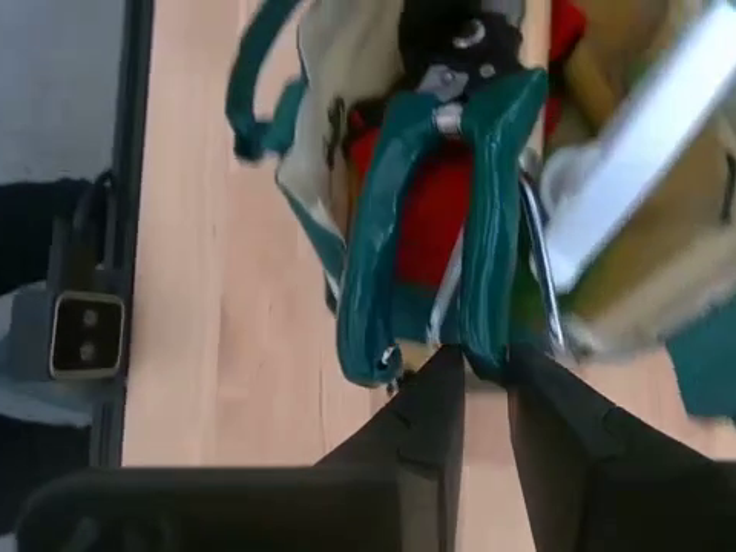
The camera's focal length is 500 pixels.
- The red glove located at (442, 216), relative to the gripper: left side or right side?
- Left.
- How far to go forward till I'm level with the red glove located at (442, 216)?
- About 30 millimetres.
- In the gripper's frame of reference, is the red glove located at (442, 216) up or down from the jaws' axis, and how much?
- Up 25 millimetres.
